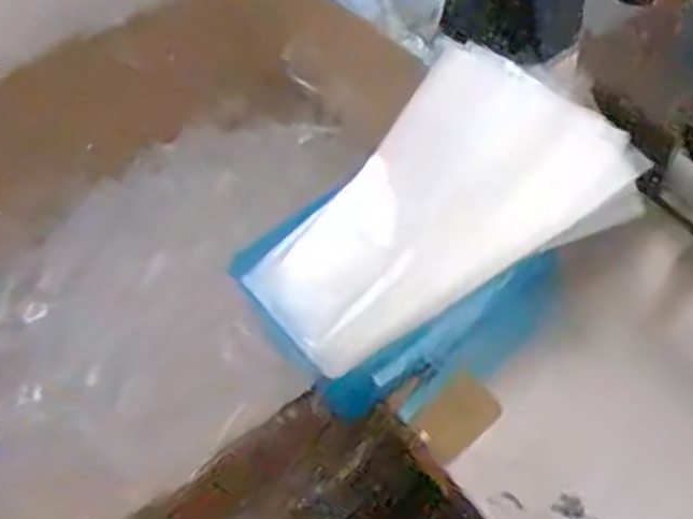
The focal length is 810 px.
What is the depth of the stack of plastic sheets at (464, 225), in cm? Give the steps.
Edge pixels: (266, 310), (570, 97)
Real size ~ 23.7 cm
Size in pixels = sqrt((570 - 266)**2 + (310 - 97)**2) = 371 px
Distance from the camera = focal length * real size / size in pixels = 810 * 23.7 / 371 = 51.7 cm
